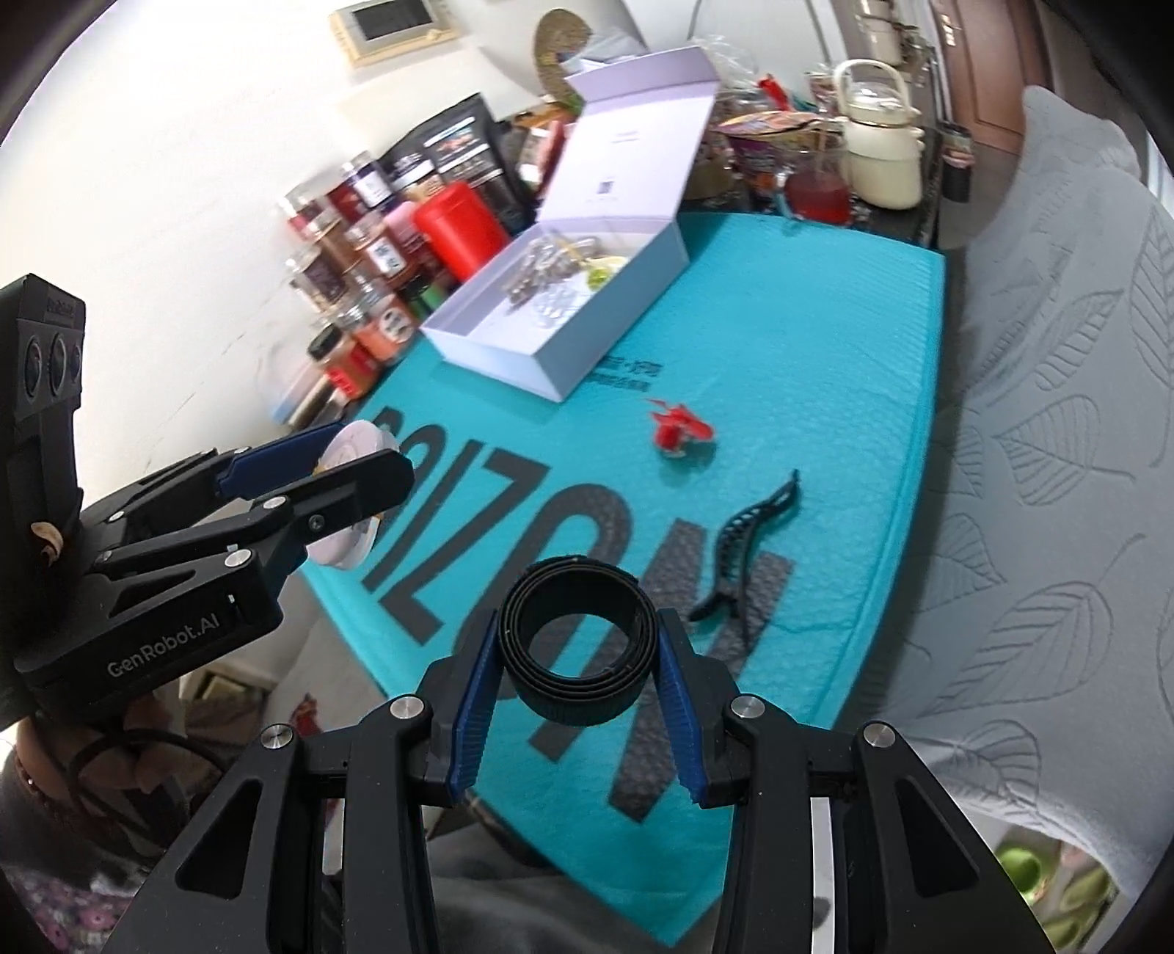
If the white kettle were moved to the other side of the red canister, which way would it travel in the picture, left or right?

left

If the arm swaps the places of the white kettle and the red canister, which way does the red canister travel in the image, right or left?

right

